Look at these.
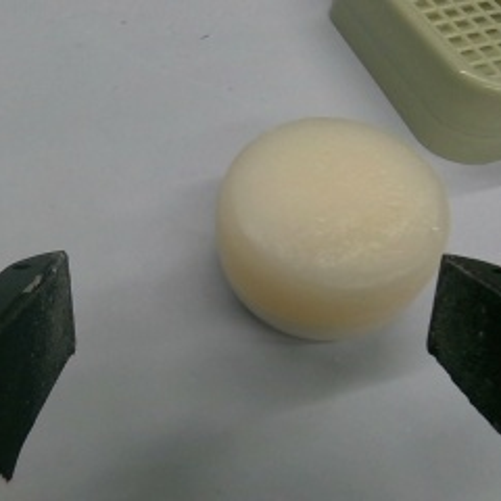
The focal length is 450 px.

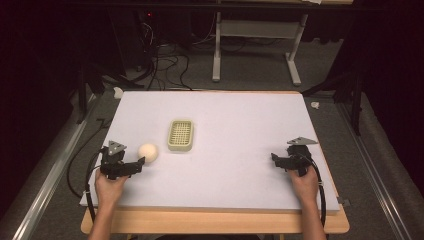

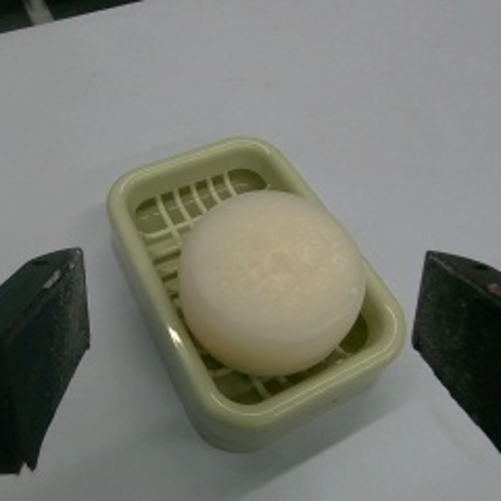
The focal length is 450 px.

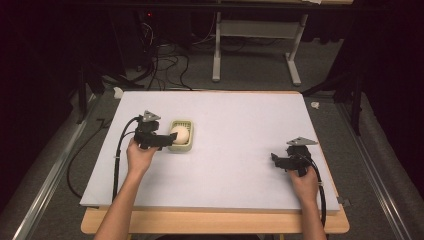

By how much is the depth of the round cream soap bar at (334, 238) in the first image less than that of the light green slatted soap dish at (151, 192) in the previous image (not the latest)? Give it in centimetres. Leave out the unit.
8.7

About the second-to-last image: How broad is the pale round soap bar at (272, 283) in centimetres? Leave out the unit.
6.4

